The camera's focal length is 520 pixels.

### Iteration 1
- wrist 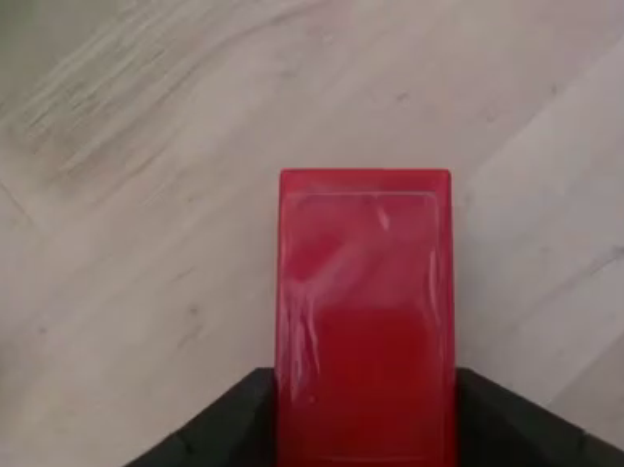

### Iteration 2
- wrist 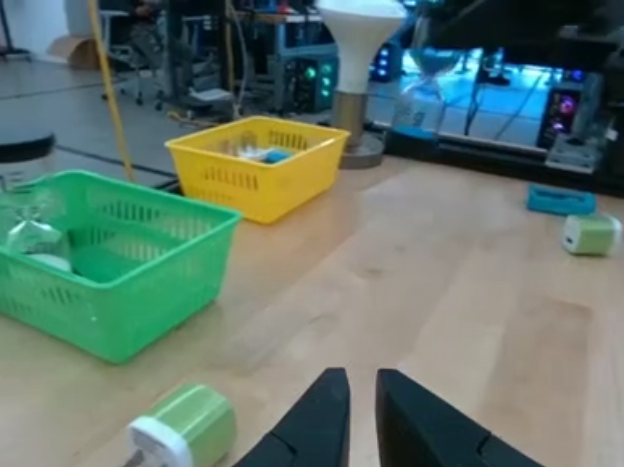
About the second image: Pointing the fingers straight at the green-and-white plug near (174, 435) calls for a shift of 6.1 centimeters to the left and 6.0 centimeters down.
